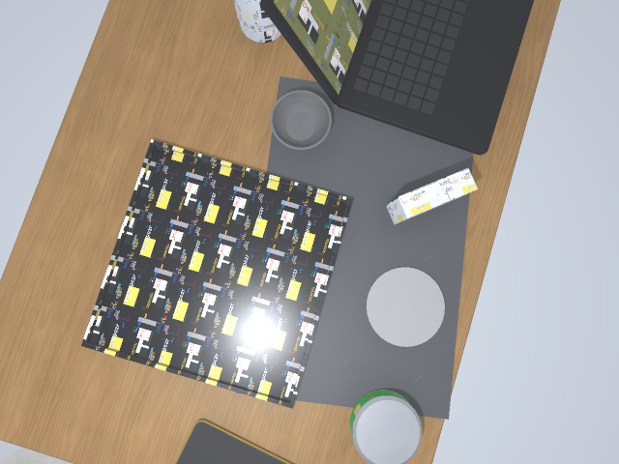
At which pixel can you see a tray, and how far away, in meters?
(219, 274), 0.565 meters

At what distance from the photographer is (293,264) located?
0.568 m

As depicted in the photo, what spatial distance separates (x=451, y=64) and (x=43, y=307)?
0.629 meters

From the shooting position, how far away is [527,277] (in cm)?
144.5

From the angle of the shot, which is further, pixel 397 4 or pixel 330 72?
pixel 397 4

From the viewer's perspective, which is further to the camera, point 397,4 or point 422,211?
point 397,4

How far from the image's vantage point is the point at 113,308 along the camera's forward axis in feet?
1.827

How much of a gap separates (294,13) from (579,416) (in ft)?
5.080

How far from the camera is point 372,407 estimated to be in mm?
523

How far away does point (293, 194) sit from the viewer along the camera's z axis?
1.893ft

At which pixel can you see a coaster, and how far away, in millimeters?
[405,306], 566 millimeters

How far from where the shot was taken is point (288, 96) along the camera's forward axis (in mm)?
565

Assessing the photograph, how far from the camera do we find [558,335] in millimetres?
1430

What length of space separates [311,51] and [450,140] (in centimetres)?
22.1

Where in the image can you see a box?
(431, 195)

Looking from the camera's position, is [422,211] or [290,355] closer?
[422,211]

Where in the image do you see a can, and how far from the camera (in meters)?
[385, 428], 0.522 meters

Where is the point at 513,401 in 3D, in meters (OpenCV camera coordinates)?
(0.660, 0.551, 1.407)

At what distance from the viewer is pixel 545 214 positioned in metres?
1.467

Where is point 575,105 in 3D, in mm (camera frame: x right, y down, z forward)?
(925, -438, 1505)

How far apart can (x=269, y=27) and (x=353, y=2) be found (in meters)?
0.111
